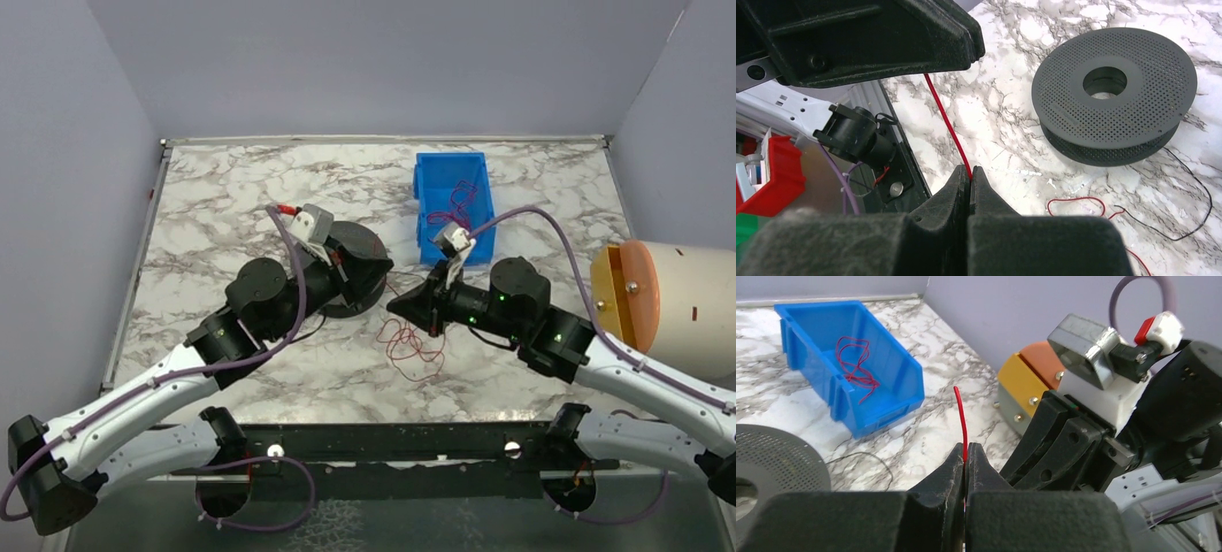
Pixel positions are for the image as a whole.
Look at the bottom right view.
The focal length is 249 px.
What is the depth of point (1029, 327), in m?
0.730
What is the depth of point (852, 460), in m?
0.423
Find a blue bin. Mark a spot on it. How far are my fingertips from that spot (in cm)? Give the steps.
Where the fingertips would meet: at (968, 448), depth ≈ 14.9 cm
Blue bin: at (902, 385), depth ≈ 51.7 cm
Ahead = object depth − fingertip depth = 51.7 − 14.9 = 36.8 cm
Right of the fingertips ≈ -15.7 cm
Down from the fingertips ≈ -8.4 cm
Total distance = √(ahead² + right² + down²) = √(36.8² + (-15.7)² + (-8.4)²) = 40.9 cm
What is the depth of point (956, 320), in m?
0.867
